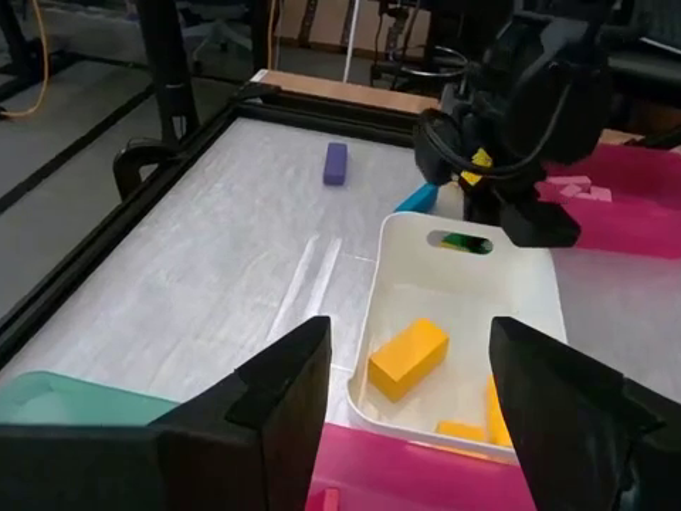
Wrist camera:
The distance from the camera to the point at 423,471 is 27.1cm.
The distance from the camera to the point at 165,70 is 181.1cm.
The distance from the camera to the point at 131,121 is 235.0cm.
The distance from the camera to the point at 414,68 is 285.2cm.
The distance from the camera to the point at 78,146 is 214.3cm.
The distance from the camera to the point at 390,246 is 40.5cm.
